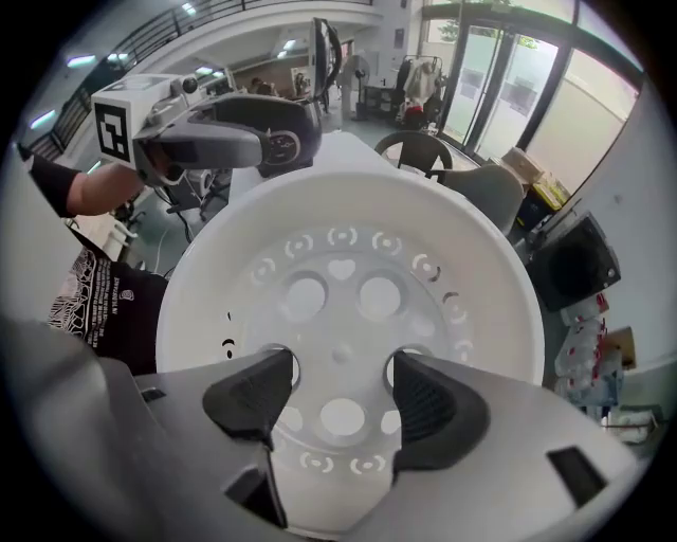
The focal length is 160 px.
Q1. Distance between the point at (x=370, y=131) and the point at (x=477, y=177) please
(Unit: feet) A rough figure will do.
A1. 11 ft

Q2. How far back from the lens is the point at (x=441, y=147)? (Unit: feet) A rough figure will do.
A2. 3 ft

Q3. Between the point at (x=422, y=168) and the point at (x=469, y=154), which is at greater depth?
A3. the point at (x=469, y=154)

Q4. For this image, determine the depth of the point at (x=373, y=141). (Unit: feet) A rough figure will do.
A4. 8 ft

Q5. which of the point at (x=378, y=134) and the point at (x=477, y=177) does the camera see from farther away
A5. the point at (x=378, y=134)

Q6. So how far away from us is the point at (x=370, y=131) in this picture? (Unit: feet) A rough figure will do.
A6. 9 ft

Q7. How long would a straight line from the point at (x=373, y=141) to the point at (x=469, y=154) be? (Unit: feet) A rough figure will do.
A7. 7 ft

